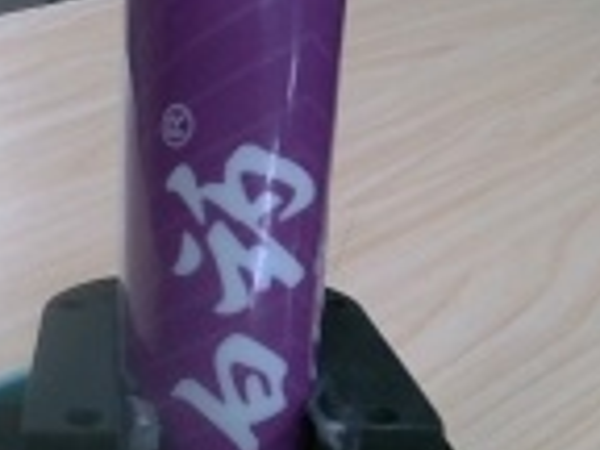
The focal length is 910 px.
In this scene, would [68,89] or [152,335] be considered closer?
[152,335]

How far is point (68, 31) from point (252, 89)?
0.34 m

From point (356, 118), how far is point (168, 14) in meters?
0.31

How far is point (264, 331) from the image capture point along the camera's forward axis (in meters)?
0.08

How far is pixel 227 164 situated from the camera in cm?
8.0

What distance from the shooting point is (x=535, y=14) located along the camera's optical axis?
1.680 ft

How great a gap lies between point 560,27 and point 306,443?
45.6 cm

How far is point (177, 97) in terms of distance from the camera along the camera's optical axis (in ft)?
0.26

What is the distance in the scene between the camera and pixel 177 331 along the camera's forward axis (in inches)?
3.20

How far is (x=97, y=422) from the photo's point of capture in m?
0.07

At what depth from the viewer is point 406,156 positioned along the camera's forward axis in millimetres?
376

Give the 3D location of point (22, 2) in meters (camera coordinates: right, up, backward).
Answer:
(-0.531, 0.430, -1.693)

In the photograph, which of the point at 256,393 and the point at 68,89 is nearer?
the point at 256,393

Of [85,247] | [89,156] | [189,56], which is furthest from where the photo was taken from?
[89,156]

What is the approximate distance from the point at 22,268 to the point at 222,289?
209mm

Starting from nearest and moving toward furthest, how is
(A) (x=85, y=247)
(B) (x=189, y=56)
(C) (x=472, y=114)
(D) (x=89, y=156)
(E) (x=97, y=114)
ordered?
(B) (x=189, y=56)
(A) (x=85, y=247)
(D) (x=89, y=156)
(E) (x=97, y=114)
(C) (x=472, y=114)

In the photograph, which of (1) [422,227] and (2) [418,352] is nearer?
(2) [418,352]

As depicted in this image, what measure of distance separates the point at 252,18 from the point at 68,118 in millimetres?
279

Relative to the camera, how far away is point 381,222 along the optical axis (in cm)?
33.8

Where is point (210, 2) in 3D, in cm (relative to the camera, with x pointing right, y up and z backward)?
(-0.8, 1.9, -7.9)

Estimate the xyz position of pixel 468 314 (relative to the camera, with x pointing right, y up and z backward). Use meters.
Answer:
(0.053, -0.030, -0.310)

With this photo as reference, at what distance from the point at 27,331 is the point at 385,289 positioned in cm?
12.0

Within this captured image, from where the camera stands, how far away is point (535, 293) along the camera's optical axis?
0.33m
